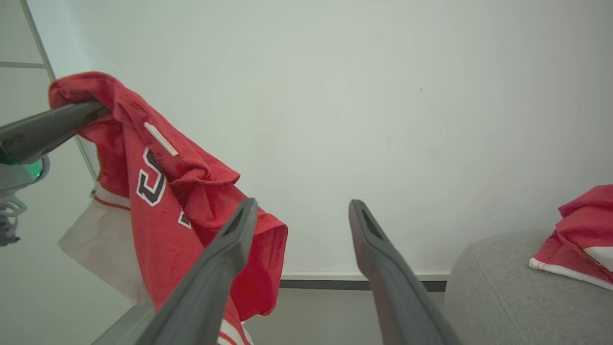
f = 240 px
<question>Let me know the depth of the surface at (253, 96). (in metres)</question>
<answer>0.65 m</answer>
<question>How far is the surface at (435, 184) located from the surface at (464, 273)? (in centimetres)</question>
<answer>28 cm</answer>
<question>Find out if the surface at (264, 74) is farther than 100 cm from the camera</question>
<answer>no</answer>
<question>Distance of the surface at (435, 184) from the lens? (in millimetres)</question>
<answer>601 mm</answer>
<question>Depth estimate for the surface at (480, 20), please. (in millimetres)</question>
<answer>456 mm</answer>
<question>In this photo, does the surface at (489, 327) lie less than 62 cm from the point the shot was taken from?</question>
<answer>yes</answer>
